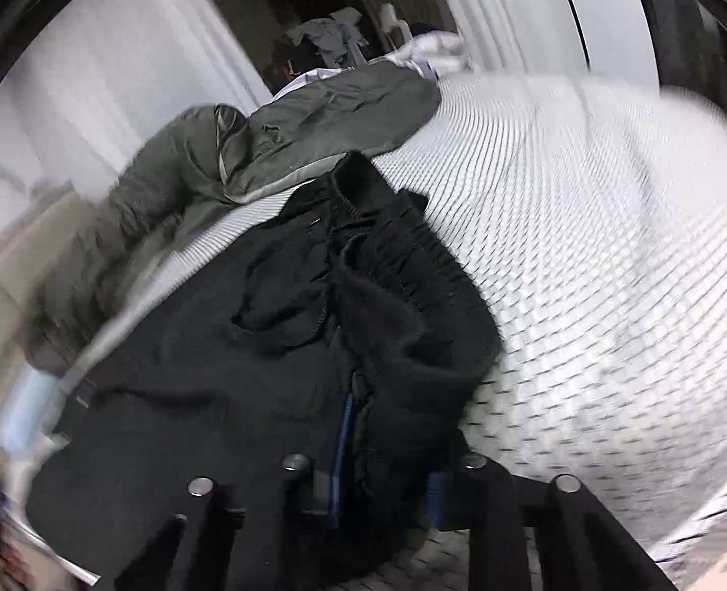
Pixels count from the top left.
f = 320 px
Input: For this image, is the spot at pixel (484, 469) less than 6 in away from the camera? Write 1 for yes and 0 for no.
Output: 1
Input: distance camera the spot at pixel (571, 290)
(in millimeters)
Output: 150 mm
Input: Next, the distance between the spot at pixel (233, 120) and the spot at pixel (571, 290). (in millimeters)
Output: 835 mm
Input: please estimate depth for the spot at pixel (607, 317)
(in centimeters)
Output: 12.8 cm
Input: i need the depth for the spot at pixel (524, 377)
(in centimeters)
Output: 13.1 cm
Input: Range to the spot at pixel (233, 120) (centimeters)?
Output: 68.0 cm
